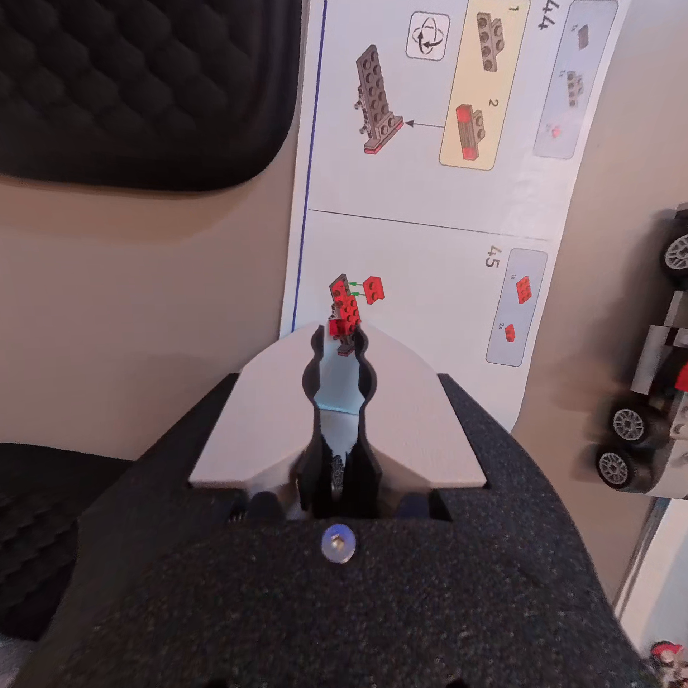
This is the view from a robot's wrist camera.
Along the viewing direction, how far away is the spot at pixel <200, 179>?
130 millimetres

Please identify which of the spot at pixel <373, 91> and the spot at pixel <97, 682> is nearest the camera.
the spot at pixel <97, 682>

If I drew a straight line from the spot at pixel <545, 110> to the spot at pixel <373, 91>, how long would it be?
75 millimetres

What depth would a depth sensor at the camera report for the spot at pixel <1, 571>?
167 millimetres

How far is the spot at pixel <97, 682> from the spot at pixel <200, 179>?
153 millimetres

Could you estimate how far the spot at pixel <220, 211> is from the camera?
140 millimetres

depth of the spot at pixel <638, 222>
131 millimetres

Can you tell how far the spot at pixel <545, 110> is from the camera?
124 millimetres

